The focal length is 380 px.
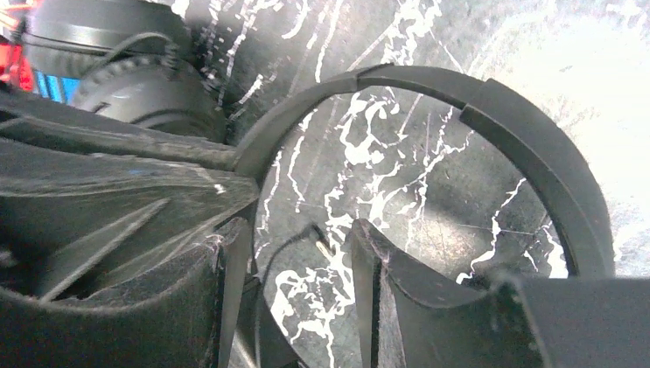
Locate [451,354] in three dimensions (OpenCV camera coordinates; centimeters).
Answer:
(1.7, 2.2, 5.0)

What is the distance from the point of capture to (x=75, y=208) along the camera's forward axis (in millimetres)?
109

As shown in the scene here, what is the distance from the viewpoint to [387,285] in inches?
3.18

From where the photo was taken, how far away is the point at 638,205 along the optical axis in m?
0.176

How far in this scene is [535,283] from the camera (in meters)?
0.034

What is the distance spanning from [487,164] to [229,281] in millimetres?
153

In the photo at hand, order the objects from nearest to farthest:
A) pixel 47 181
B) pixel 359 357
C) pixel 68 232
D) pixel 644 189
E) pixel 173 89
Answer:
pixel 47 181
pixel 68 232
pixel 644 189
pixel 173 89
pixel 359 357

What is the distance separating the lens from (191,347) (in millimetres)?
78

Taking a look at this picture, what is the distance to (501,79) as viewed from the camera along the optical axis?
0.642 ft

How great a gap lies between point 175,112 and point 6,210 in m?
0.138

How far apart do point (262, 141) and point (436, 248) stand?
135 mm

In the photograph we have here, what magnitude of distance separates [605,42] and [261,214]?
225 mm

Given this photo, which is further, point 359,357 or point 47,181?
point 359,357

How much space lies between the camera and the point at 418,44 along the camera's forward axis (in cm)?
21.4

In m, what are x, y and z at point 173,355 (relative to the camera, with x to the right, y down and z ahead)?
(-0.028, 0.031, 0.068)

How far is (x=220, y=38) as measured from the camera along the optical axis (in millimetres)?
280

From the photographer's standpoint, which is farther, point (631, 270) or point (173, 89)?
point (173, 89)

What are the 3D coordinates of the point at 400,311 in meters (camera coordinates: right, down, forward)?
(0.013, 0.022, 0.065)

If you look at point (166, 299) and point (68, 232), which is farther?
point (68, 232)

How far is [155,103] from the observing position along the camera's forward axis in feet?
0.709

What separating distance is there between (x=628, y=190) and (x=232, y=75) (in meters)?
0.248

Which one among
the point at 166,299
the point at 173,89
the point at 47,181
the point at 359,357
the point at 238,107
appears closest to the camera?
the point at 166,299

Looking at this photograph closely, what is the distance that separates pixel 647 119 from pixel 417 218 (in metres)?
0.117
